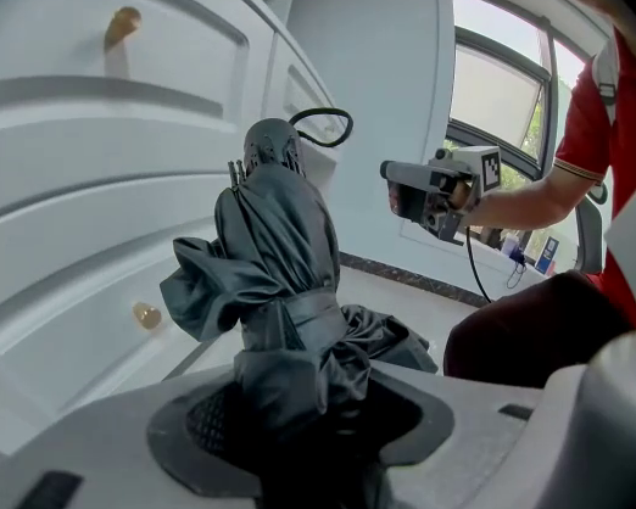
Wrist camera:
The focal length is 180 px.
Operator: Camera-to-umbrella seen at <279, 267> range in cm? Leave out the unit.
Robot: 8.6
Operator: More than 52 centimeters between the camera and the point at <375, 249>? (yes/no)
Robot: Yes.
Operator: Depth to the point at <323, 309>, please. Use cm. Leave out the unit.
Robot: 8.7
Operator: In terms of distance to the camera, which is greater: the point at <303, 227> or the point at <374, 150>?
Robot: point at <374, 150>
